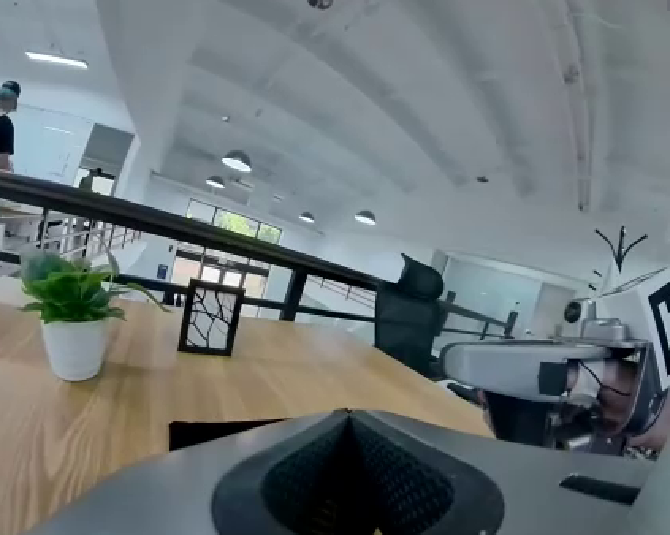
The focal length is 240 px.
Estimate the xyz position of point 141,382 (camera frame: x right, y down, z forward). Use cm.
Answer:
(-29.6, 16.5, 28.1)

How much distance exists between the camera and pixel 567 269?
330.6cm

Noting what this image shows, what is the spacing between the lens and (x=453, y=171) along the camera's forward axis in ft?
13.811

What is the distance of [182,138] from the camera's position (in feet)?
15.423

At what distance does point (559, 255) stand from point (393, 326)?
4.609 m

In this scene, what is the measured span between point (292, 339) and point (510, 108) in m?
3.649

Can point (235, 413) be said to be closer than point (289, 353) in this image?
Yes

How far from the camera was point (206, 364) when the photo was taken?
15.81 inches

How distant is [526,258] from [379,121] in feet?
12.112

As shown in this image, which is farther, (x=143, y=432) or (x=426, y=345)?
(x=426, y=345)

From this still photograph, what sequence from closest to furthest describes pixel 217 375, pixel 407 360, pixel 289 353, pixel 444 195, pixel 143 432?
pixel 143 432, pixel 217 375, pixel 289 353, pixel 407 360, pixel 444 195

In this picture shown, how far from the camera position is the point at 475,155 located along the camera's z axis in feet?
11.608

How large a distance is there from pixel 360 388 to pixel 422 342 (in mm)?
697

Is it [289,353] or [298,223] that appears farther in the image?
[298,223]

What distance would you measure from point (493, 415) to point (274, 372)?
0.420 m

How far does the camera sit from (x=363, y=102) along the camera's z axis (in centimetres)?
336.2

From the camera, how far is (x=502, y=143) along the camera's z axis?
2.980 m

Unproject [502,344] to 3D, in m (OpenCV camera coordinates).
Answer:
(0.106, 0.046, 0.125)

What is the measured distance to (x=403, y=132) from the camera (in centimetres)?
377.0

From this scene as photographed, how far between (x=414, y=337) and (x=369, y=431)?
1064 mm

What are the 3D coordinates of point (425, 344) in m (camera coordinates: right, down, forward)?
(0.451, 0.378, 1.099)

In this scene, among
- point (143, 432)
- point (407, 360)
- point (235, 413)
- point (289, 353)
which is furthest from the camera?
point (407, 360)

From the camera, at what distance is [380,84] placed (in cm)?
292.0
